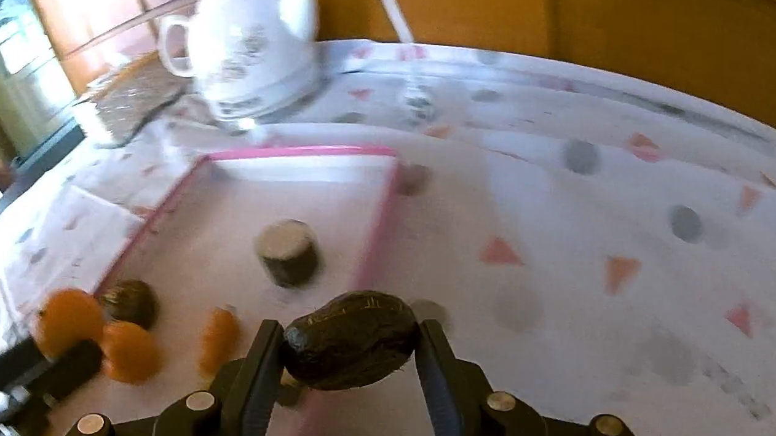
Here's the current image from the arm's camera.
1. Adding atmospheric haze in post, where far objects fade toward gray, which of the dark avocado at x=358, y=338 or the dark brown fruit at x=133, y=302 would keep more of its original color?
The dark avocado.
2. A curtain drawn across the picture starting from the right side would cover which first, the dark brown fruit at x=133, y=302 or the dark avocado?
The dark avocado.
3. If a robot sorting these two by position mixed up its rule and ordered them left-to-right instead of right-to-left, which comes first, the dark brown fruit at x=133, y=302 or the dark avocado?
The dark brown fruit.
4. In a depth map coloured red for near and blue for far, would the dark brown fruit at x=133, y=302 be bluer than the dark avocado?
Yes.
